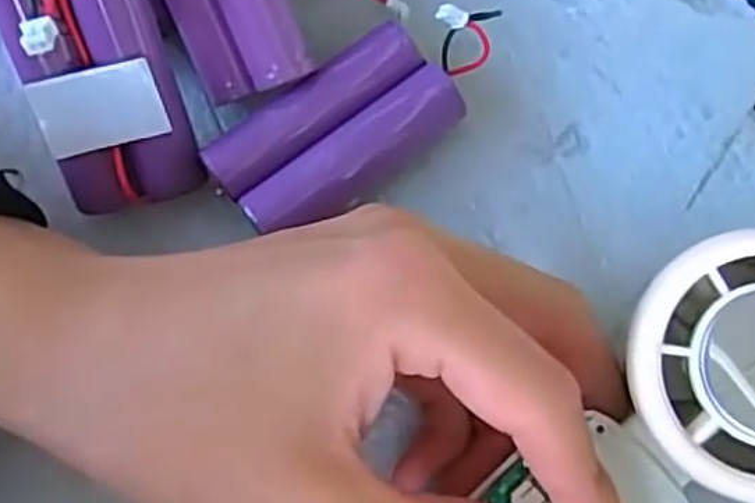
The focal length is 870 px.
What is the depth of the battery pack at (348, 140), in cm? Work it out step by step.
Opposite edges: (238, 205), (437, 66)
Physical span: about 6.7 cm
Span in pixels = sqrt((437 - 238)^2 + (205 - 66)^2) = 243 px
Distance = focal length * physical span / span in pixels = 870 * 6.7 / 243 = 24.0 cm
